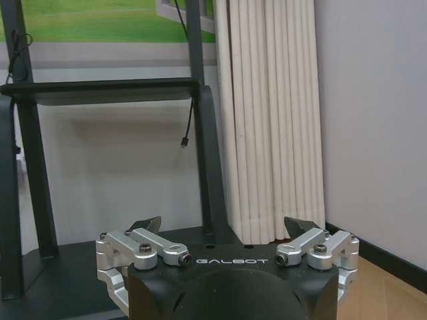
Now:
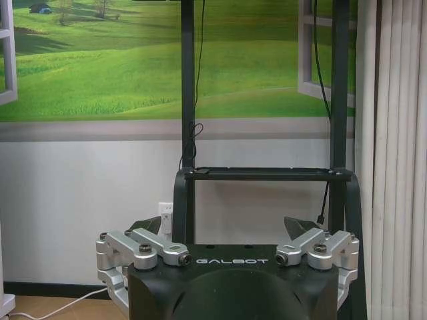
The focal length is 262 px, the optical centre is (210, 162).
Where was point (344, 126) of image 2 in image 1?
[199, 42]
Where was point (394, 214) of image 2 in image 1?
[254, 130]
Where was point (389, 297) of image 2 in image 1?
[255, 211]
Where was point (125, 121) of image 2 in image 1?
out of view
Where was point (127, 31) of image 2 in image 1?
out of view
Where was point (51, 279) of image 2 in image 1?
out of view
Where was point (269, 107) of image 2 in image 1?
[126, 31]
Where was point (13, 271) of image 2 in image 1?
out of view
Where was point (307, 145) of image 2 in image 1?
[172, 72]
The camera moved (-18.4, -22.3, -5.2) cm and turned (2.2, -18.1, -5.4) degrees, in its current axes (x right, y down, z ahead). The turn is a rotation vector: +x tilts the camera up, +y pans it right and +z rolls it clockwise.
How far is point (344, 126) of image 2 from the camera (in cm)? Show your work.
In image 1: (199, 42)
Lens distortion: small
Corrected for the turn = (199, 42) rotated by (-2.2, 18.1, 5.4) degrees = (294, 52)
Disparity in y = 52 - 126 = -74 px
Pixels from centre = 52 - 162 = -110 px
Depth = (focal length * move down - pixels from centre * move ahead) / disparity = (262 * (-22.3) - (-110) * (-5.2)) / (-74) = (-5842.6 - 572) / (-74) = -6414.6 / (-74) = 86.7 cm
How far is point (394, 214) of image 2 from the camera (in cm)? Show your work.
In image 1: (254, 130)
Lens distortion: small
Corrected for the turn = (254, 130) rotated by (-2.2, 18.1, 5.4) degrees = (349, 146)
Disparity in y = 146 - 214 = -68 px
Pixels from centre = 146 - 162 = -16 px
Depth = (focal length * move down - pixels from centre * move ahead) / disparity = (262 * (-22.3) - (-16) * (-5.2)) / (-68) = (-5842.6 - 83.2) / (-68) = -5925.8 / (-68) = 87.1 cm
